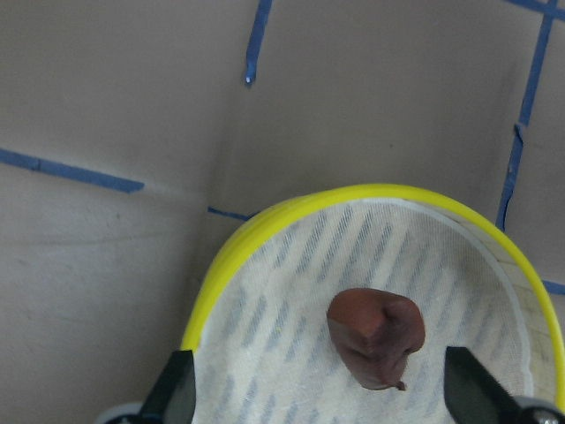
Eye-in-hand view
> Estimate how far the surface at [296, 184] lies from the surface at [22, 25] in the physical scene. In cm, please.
24.0
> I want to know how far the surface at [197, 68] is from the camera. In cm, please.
32.4
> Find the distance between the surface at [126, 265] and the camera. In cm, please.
31.8
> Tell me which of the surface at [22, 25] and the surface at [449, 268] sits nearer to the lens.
surface at [449, 268]
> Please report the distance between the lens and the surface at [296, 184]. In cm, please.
33.5
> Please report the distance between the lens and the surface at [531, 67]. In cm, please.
36.0
